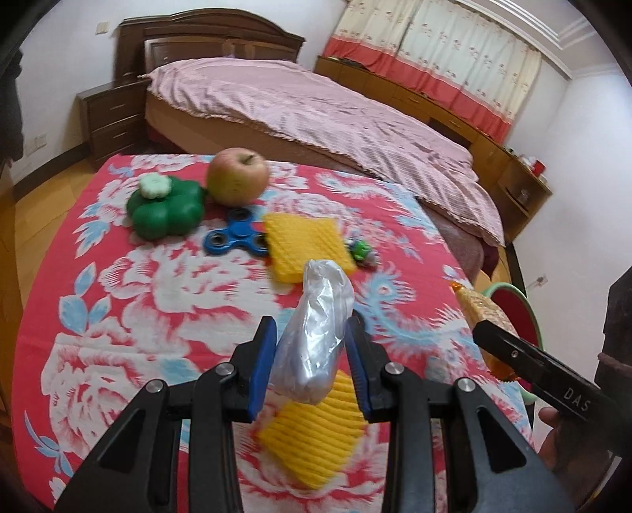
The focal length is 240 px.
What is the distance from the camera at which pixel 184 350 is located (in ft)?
0.51

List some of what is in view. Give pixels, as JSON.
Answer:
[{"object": "crumpled clear plastic bag", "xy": [316, 331]}]

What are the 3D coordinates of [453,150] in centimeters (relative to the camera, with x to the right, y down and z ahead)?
(98.6, -78.1, 136.9)

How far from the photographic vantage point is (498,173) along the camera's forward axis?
198.6 centimetres

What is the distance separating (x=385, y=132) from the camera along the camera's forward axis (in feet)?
3.32

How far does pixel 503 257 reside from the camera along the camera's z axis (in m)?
1.79

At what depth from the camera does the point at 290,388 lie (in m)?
0.10

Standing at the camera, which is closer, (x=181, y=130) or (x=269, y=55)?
(x=181, y=130)

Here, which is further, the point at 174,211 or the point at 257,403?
the point at 174,211

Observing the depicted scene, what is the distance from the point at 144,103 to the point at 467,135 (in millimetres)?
3131

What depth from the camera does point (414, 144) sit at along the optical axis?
102.3 cm

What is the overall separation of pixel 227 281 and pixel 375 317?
5.67 inches

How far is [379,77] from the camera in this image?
2.30 m

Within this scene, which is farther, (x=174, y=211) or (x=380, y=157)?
(x=380, y=157)

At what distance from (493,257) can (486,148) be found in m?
2.30

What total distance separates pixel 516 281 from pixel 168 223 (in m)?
2.23

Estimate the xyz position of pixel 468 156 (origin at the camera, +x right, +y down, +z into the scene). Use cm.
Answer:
(123.1, -83.0, 150.4)

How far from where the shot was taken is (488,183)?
211.8 centimetres
